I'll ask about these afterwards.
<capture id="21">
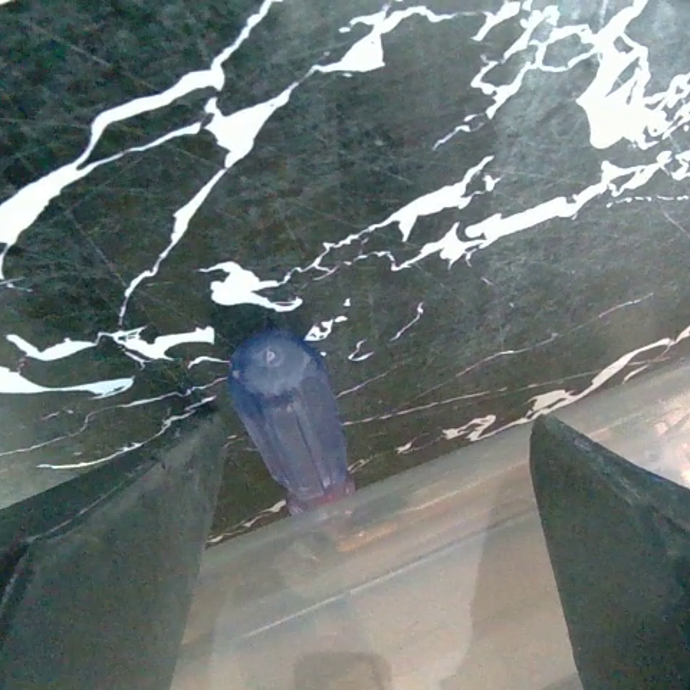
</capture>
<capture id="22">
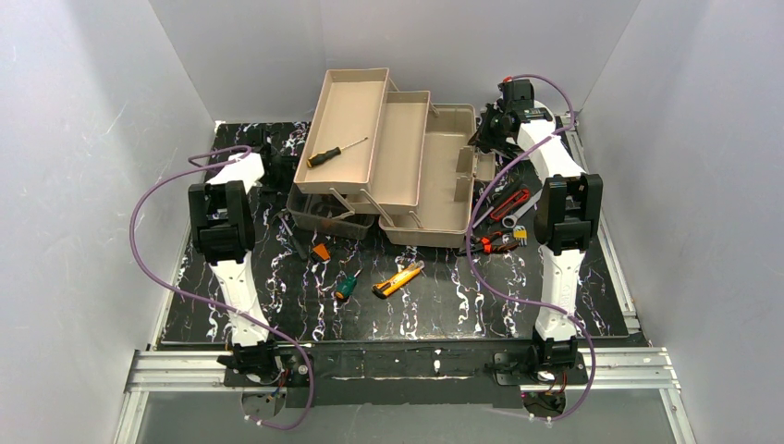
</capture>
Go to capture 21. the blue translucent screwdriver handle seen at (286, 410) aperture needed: 2.1 centimeters
